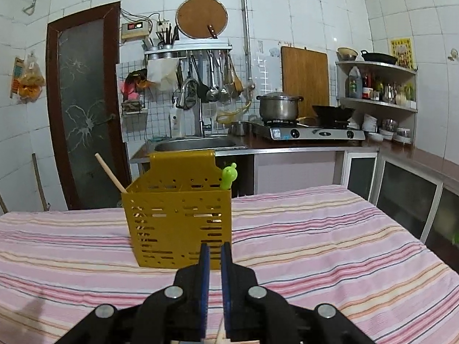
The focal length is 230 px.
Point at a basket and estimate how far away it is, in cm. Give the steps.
Location: (177, 208)
Endpoints: (125, 210), (231, 209)
Apparent size = √((231 − 125)² + (210 − 209)²) = 106 px
Real size ≈ 14.8 cm
Distance = focal length × real size ÷ apparent size = 230 × 14.8 ÷ 106 = 32.1 cm
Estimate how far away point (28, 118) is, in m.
1.320
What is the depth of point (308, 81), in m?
1.511
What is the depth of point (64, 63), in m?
1.244
